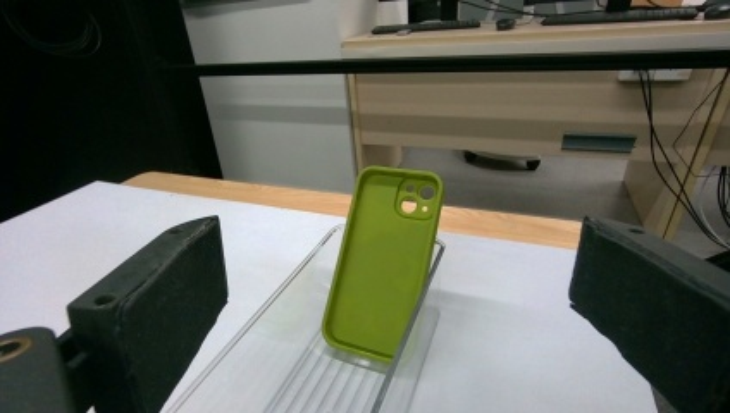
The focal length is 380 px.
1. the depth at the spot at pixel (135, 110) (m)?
1.49m
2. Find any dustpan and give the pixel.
not found
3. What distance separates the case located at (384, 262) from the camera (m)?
0.30m
